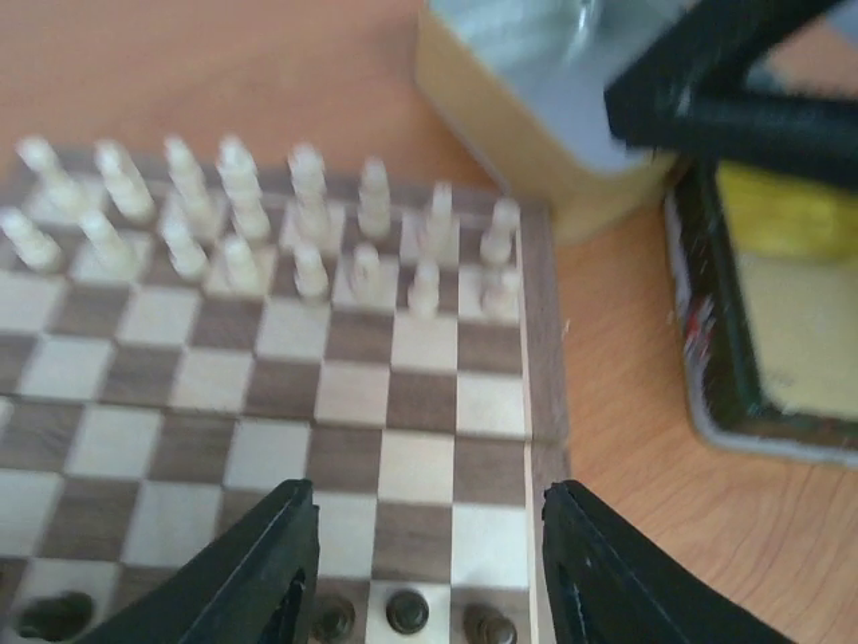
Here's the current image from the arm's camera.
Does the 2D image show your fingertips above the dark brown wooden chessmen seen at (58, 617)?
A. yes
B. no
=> A
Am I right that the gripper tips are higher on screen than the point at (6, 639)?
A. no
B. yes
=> B
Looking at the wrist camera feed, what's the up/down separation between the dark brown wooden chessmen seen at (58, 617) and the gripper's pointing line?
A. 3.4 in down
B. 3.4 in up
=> A
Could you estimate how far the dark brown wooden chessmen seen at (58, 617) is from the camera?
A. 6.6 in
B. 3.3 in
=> A
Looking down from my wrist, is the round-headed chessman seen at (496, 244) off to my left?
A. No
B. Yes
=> A
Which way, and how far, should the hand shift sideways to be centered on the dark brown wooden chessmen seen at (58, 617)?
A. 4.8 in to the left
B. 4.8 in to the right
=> A
